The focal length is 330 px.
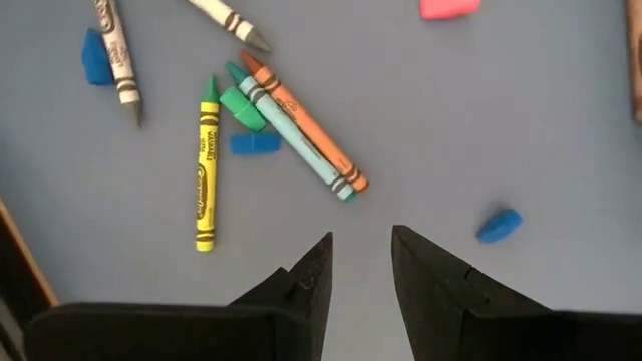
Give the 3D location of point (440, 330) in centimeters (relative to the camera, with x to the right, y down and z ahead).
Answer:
(2.4, 3.0, 6.6)

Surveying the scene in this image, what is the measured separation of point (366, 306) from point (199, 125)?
0.14m

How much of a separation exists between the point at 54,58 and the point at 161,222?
9.3 cm

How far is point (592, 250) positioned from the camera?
0.20 metres

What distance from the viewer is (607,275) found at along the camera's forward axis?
201 mm

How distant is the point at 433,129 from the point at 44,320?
0.560 feet

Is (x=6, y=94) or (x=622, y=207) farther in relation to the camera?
(x=622, y=207)

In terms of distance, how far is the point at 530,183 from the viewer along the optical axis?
0.18m

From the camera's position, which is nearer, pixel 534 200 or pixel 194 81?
pixel 194 81

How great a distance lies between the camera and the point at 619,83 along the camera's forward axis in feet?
0.57

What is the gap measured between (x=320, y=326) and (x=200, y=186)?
0.11 metres

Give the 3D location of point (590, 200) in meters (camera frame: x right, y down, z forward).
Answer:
(0.156, 0.009, 0.189)

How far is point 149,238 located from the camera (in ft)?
0.58

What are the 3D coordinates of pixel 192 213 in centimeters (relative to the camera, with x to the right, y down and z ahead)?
(-7.1, 1.6, 17.6)

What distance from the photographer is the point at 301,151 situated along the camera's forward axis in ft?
0.54

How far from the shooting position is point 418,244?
8.7 cm

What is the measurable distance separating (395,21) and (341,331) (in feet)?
0.58

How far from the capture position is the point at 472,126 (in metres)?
0.17

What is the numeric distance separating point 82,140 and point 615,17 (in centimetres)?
28.1

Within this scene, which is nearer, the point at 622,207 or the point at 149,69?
the point at 149,69

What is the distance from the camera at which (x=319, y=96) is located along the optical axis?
167 mm
